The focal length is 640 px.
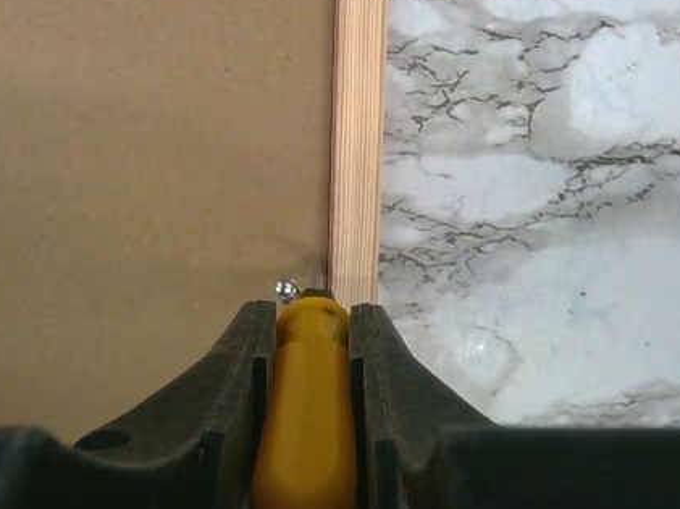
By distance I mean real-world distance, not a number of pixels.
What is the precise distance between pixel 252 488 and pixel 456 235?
6.48 inches

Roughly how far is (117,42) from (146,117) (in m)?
0.02

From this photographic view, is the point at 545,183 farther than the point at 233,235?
Yes

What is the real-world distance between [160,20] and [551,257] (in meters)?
0.16

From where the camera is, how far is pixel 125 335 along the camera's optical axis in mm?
209

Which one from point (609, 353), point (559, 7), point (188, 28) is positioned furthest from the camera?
point (609, 353)

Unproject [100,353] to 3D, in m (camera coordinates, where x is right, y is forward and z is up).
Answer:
(-0.078, 0.209, -0.032)

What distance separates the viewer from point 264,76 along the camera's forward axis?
201 mm

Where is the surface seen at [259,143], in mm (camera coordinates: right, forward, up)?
(-26, 204, 36)

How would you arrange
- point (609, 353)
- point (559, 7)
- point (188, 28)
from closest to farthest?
point (188, 28) → point (559, 7) → point (609, 353)

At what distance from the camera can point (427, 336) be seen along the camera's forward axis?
236 mm

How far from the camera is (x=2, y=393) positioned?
0.21m

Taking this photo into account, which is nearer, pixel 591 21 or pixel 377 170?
pixel 377 170

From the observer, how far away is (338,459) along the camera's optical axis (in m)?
0.09

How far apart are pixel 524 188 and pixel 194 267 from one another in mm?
121

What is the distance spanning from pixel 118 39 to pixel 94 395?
115 mm

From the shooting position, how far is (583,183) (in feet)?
0.77

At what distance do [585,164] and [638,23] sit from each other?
0.05 meters

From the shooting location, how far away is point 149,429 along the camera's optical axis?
78 mm

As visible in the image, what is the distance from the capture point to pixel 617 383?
0.823ft

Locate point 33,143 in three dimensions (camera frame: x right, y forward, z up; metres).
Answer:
(-0.095, 0.194, 0.034)

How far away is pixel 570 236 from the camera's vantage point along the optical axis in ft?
0.78

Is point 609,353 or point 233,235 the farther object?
point 609,353
